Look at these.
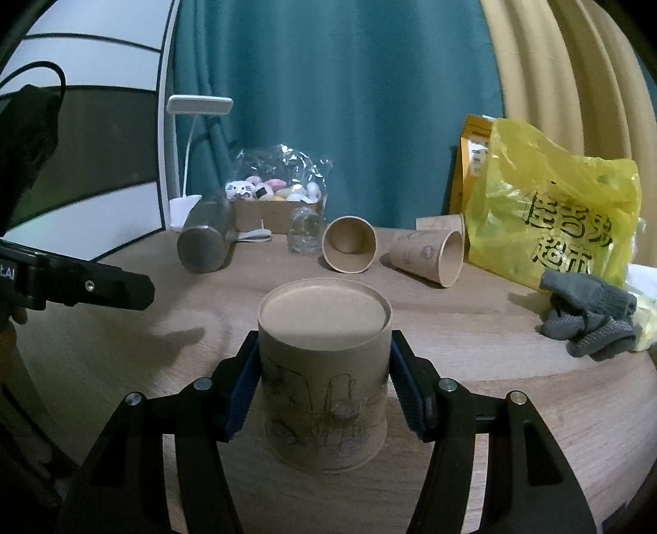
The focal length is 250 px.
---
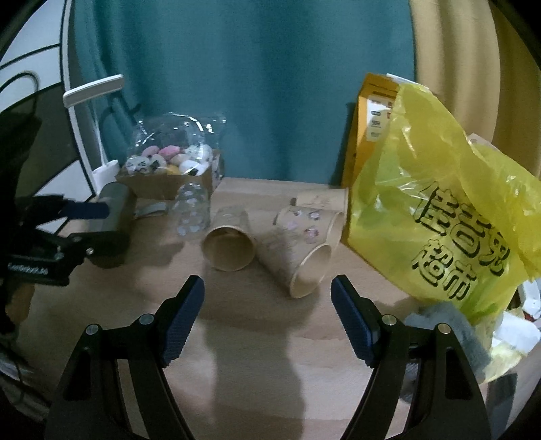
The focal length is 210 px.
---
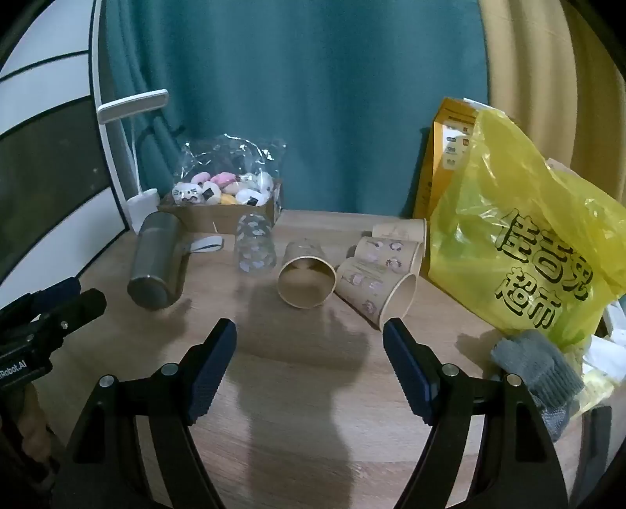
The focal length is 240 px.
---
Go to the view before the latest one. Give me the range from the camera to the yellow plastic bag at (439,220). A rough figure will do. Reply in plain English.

Close to 20 centimetres.

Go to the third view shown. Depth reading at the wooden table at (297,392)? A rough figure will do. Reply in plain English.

About 21 centimetres from the camera.

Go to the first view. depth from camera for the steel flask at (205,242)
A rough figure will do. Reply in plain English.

That's 30 centimetres.

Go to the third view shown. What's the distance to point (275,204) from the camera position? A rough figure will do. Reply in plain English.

I'd say 46 centimetres.

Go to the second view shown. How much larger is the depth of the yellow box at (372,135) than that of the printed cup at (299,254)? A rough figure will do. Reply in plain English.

by 8 centimetres

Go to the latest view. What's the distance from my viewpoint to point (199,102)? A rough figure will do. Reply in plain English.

About 39 centimetres.

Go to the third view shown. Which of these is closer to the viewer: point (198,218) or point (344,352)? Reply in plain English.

Point (344,352).

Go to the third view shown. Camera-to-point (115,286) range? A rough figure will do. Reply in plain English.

About 33 centimetres from the camera.

